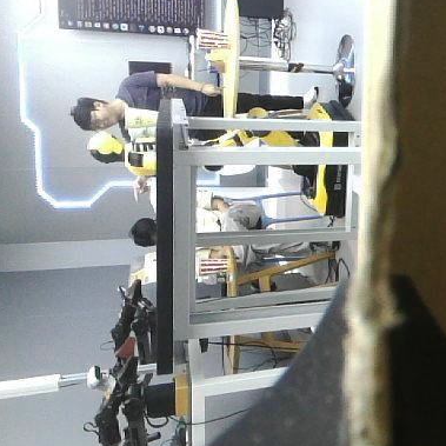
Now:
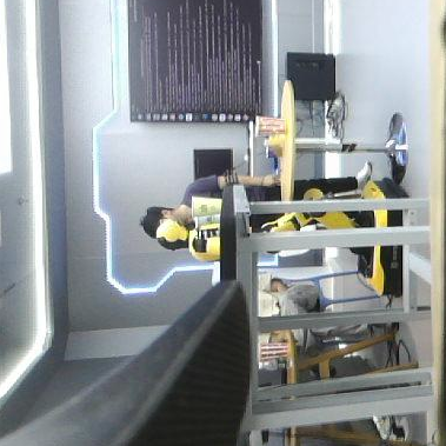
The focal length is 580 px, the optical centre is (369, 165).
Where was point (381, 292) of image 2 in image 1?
[324, 213]
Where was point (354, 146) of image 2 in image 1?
[301, 66]
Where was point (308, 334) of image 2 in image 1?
[249, 251]
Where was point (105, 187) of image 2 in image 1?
[32, 97]
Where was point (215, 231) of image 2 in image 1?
[152, 144]
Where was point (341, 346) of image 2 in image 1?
[282, 263]
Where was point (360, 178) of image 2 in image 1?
[306, 100]
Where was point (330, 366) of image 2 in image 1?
[270, 281]
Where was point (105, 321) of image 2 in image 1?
[36, 236]
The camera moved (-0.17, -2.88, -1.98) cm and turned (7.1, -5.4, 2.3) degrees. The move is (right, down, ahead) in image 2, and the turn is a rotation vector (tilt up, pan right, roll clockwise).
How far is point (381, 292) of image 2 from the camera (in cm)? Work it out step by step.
Same point in image 1: (324, 213)
Lens distortion: small
Without the rotation = (324, 213) rotated by (-7.1, 5.4, -2.3) degrees = (382, 287)
Disparity in y = 287 - 292 = -5 px, too small to triangulate
Estimated depth ~ 330.7 cm
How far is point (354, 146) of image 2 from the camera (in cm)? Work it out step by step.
Same point in image 1: (301, 66)
Lens distortion: small
Without the rotation = (301, 66) rotated by (-7.1, 5.4, -2.3) degrees = (354, 141)
Disparity in y = 141 - 146 = -5 px, too small to triangulate
Estimated depth ~ 351.5 cm
